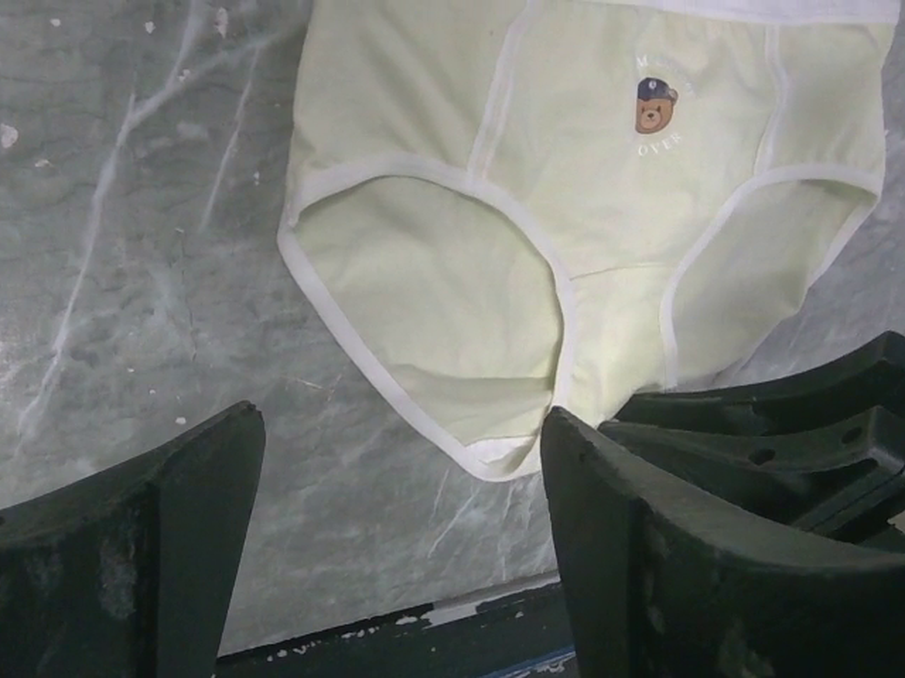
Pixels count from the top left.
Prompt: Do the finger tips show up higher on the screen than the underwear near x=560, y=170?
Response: no

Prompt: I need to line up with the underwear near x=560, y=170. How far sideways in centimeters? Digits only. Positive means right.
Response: 6.0

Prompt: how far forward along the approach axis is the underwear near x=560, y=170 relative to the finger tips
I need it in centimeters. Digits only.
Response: 13.0

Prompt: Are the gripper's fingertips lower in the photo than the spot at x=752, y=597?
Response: no

